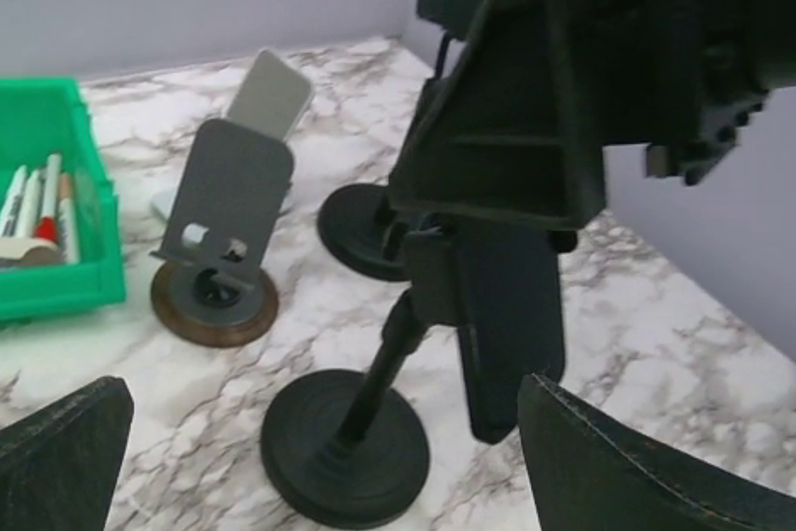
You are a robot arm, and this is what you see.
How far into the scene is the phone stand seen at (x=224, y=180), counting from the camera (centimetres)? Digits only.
43
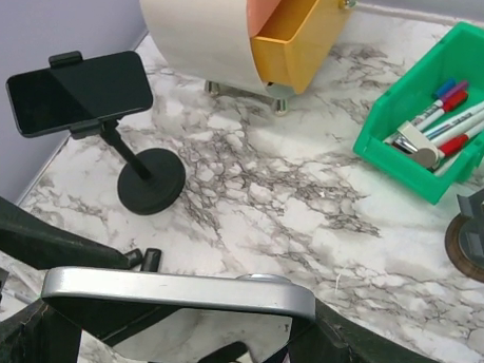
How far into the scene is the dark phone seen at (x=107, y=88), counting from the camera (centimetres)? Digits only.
45
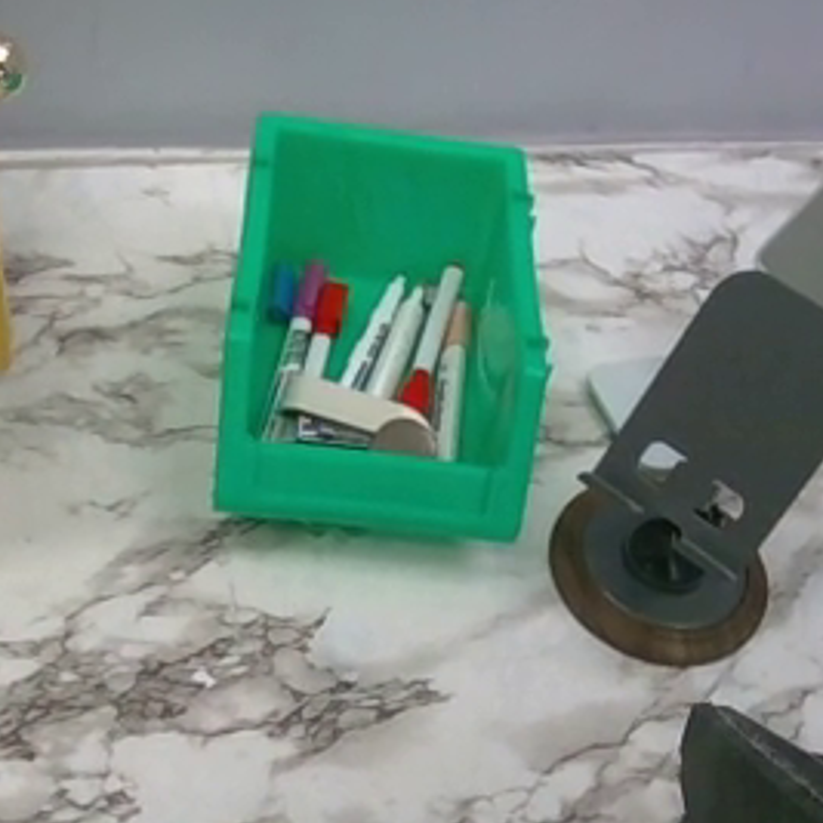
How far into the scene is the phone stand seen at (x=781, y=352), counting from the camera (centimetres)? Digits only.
43
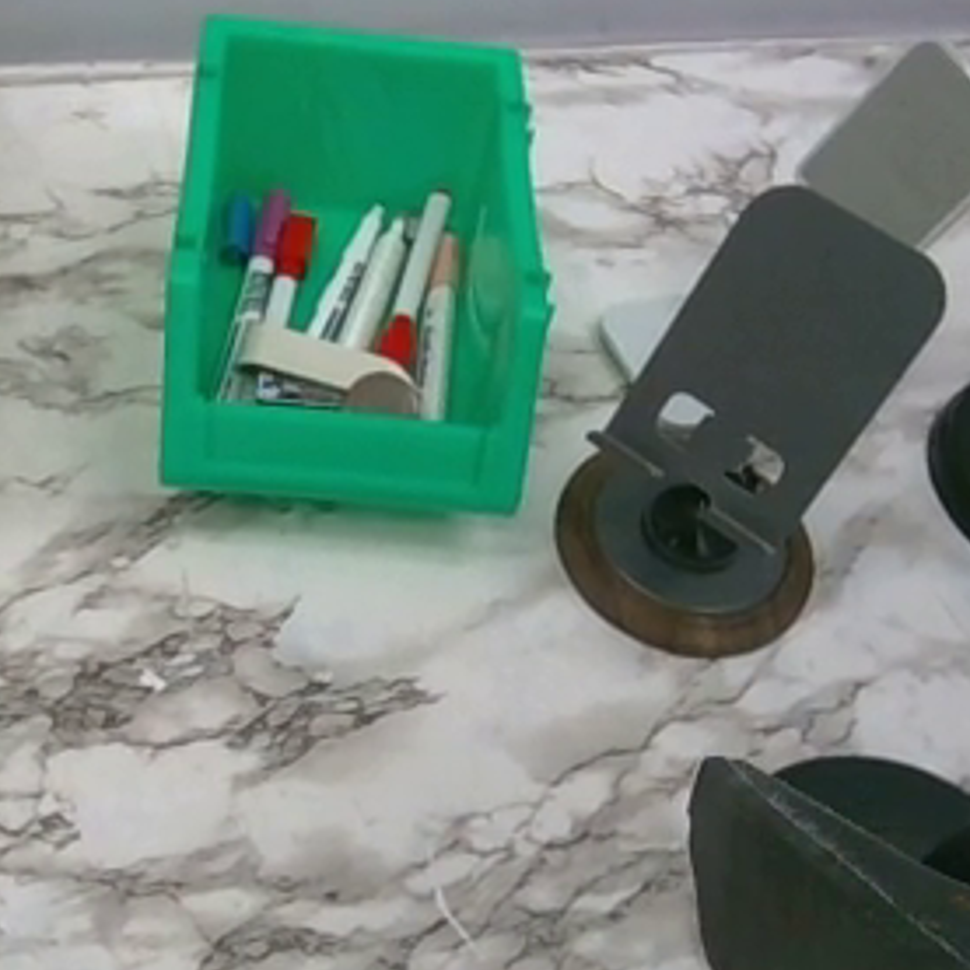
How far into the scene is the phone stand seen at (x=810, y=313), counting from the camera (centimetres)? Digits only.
41
